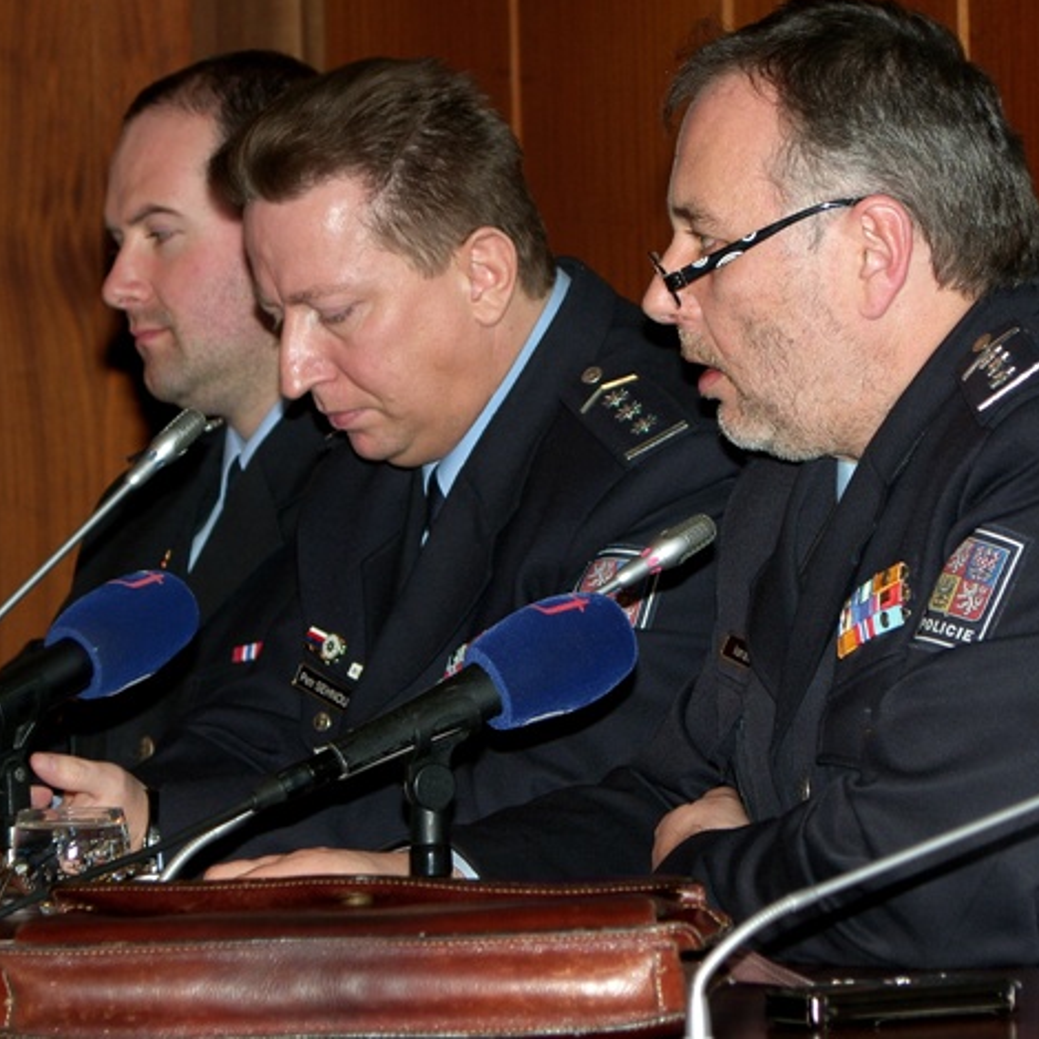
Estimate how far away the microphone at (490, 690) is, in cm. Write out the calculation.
Edge pixels: (165, 879), (581, 593)
Real size across the view ~ 29.1 cm
Size in the image = sqrt((581 - 165)**2 + (879 - 593)**2) = 505 px
Focal length ~ 7730 px
Distance from the camera = focal length * real size / size in the image = 7730 * 29.1 / 505 = 445.4 cm
